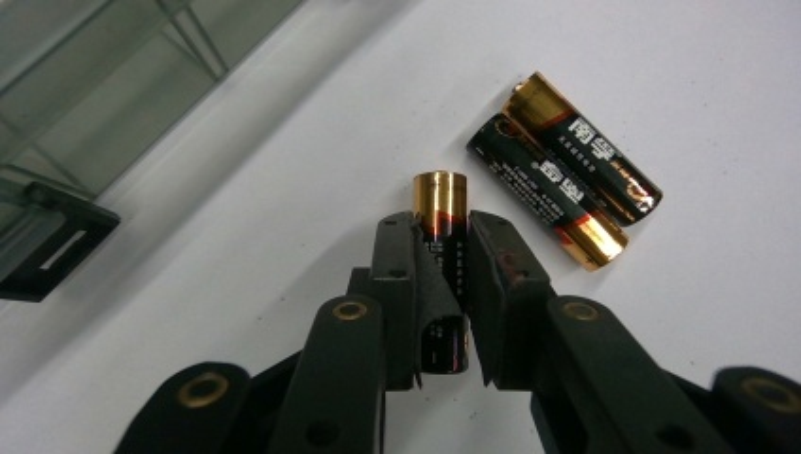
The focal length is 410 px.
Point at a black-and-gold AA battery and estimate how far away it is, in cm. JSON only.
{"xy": [537, 108], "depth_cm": 10.9}
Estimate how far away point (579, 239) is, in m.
0.105
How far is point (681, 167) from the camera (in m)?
0.123
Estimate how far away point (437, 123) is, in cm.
11.8
